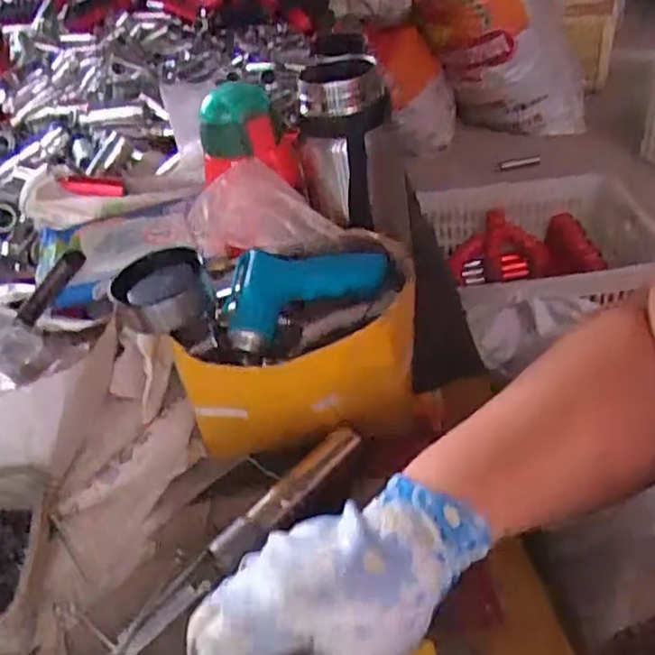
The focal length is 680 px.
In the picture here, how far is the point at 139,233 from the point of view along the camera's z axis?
614mm

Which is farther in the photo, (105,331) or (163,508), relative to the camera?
(105,331)

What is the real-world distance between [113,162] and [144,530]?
38.8 centimetres

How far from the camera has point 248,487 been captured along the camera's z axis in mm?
478

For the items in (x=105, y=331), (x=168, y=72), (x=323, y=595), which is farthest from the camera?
(x=168, y=72)

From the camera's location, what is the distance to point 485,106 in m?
2.662

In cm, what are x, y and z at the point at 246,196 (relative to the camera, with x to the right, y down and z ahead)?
(-6.1, -9.8, 51.2)

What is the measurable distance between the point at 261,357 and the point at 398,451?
12.0 centimetres

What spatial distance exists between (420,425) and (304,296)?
0.128 m

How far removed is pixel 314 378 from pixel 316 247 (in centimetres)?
12.9

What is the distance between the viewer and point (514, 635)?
0.369m

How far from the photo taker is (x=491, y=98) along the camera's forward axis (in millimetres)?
2755

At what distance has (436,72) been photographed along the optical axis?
254.1 cm

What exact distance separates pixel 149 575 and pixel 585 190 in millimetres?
1354

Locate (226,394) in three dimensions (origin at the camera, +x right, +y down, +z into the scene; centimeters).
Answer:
(-6.6, 4.4, 44.7)

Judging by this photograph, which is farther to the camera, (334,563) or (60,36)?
(60,36)

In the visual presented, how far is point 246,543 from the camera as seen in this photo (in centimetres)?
41.3

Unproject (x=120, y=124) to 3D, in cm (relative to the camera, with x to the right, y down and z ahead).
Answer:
(-22.6, -22.2, 74.6)

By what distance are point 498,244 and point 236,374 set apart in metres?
1.189

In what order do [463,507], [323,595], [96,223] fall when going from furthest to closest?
[96,223], [463,507], [323,595]

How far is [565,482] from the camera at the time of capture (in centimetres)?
34.9

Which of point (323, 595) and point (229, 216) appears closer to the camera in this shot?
point (323, 595)

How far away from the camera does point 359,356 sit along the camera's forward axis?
0.448 metres
